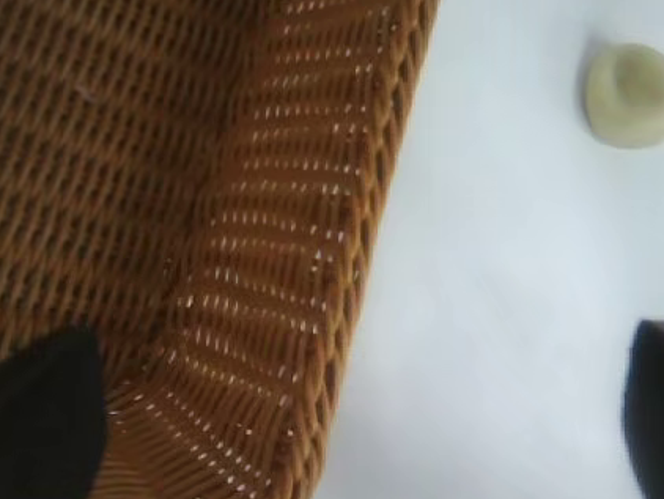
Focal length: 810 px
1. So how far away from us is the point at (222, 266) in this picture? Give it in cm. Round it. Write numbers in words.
thirty centimetres
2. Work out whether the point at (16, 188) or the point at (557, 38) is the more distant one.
the point at (557, 38)
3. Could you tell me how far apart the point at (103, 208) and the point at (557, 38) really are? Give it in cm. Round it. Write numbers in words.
twenty-seven centimetres
